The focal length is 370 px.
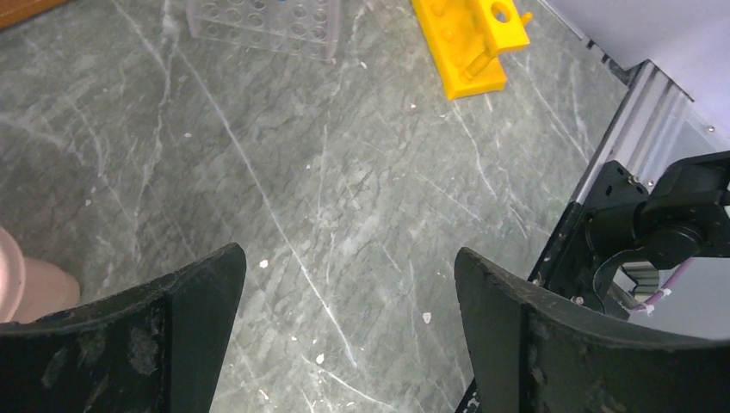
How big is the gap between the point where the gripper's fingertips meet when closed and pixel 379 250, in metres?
0.21

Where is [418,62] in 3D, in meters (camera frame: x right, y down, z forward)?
(0.061, -0.163, 0.411)

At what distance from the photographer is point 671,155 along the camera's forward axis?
0.50 m

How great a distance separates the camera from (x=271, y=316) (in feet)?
1.03

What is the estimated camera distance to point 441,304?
0.36m

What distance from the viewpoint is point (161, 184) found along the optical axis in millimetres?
310

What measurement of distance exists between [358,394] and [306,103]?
0.27 meters

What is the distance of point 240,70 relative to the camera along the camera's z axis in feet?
1.15

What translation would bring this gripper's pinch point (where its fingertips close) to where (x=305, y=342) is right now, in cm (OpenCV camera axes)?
(-4.4, 9.8, 16.9)

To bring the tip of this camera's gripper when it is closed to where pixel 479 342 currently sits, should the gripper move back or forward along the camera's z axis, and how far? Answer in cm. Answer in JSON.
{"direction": "back", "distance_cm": 3.3}

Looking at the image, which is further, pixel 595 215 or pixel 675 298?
pixel 675 298

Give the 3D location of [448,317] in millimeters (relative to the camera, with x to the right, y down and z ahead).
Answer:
(82, 105, 360)

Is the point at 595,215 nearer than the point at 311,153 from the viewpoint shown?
No

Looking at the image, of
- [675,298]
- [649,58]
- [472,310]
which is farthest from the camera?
[649,58]

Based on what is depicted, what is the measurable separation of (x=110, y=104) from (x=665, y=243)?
0.49 metres

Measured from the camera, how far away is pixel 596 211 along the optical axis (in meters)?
0.42

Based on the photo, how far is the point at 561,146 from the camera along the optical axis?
0.45 m

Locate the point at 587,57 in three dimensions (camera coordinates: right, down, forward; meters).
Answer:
(0.300, -0.204, 0.494)

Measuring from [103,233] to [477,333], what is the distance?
11.74 inches

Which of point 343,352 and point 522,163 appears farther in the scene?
point 522,163

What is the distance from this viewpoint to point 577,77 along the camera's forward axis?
47.9cm

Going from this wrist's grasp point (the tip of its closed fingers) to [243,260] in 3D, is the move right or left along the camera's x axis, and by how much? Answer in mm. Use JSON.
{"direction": "left", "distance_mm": 43}

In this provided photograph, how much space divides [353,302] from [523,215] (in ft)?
0.70

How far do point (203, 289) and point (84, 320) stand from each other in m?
0.04

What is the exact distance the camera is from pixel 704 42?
0.47 metres

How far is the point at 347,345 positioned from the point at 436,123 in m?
0.24

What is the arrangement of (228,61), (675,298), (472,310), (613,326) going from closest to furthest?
1. (613,326)
2. (472,310)
3. (228,61)
4. (675,298)
